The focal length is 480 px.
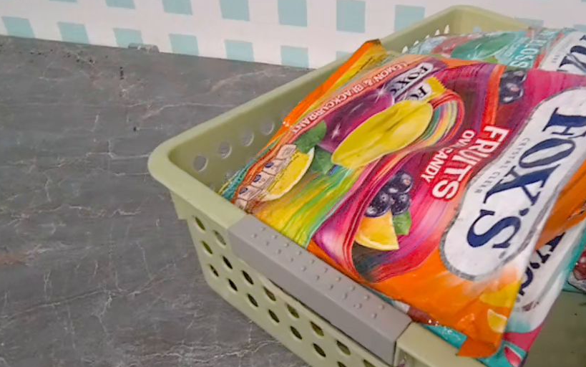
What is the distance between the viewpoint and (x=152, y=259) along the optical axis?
0.308 metres

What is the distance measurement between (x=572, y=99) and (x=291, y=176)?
0.396 ft

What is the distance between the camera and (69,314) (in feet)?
0.916

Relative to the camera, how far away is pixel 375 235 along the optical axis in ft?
0.567

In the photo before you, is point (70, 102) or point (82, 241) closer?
point (82, 241)

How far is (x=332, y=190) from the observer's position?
0.197m

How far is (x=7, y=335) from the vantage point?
10.67 inches

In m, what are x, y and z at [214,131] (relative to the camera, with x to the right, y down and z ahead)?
(-0.036, -0.023, 0.261)

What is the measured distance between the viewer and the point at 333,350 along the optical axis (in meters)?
0.208

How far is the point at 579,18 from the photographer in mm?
457

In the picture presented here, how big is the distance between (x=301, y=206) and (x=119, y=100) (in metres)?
0.314

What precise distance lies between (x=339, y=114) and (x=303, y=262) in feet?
0.281

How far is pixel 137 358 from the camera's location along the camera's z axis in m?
0.253

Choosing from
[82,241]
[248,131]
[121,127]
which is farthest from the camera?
[121,127]

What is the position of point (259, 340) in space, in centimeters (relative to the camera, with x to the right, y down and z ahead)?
(-1.6, 7.8, 25.5)

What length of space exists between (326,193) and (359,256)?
3.5 cm

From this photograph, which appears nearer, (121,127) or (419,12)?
(121,127)

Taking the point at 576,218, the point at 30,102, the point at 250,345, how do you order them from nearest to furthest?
the point at 576,218, the point at 250,345, the point at 30,102

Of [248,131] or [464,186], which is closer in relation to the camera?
[464,186]

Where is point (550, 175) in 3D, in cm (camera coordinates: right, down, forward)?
(8.7, -0.3, 15.0)

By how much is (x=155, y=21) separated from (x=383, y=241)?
47.6cm

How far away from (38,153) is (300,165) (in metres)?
0.261

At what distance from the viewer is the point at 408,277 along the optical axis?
0.503ft
